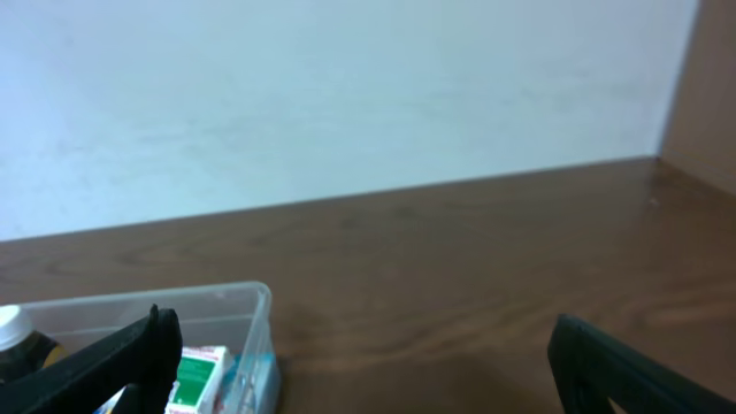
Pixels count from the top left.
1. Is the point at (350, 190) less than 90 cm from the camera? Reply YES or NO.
YES
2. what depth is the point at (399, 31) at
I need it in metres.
approx. 0.525 m
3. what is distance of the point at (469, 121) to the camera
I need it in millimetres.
approx. 596 mm
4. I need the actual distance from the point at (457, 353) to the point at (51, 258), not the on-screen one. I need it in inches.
approx. 23.6 in
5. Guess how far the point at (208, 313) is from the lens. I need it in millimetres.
approx. 316 mm
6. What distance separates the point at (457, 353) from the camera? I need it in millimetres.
approx. 341 mm
